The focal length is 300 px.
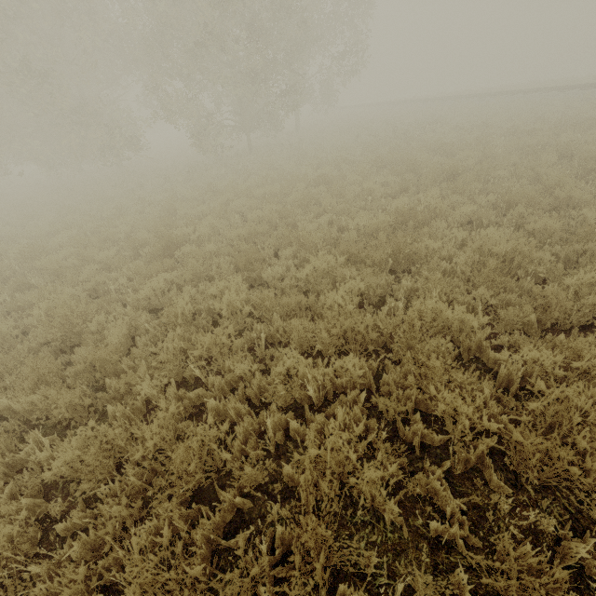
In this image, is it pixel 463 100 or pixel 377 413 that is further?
pixel 463 100

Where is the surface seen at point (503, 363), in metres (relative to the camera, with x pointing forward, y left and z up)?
(3.62, -2.50, -0.80)

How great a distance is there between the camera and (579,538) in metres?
2.35

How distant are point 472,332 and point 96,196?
56.5 feet

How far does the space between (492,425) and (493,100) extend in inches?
1192

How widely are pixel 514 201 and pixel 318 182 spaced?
20.5 ft

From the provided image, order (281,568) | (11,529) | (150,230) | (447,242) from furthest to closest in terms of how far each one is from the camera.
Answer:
1. (150,230)
2. (447,242)
3. (11,529)
4. (281,568)

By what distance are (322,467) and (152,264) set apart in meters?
6.02

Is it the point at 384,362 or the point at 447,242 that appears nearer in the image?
the point at 384,362

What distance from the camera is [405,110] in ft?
92.3

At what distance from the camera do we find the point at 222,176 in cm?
1535

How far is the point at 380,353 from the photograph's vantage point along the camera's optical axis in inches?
166

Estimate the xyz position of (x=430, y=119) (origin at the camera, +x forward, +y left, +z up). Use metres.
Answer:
(21.00, -9.35, 12.57)

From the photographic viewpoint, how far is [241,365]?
3951mm

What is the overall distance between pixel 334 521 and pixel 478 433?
1.73 m

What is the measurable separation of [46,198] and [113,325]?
55.3 ft

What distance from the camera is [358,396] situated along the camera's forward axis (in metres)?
3.48

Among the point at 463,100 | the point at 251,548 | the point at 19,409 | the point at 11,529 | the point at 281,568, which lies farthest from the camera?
the point at 463,100

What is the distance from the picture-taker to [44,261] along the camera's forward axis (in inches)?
310

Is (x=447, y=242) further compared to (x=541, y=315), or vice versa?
(x=447, y=242)

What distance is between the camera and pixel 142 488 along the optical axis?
2992 millimetres

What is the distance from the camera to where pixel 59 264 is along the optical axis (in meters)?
7.66
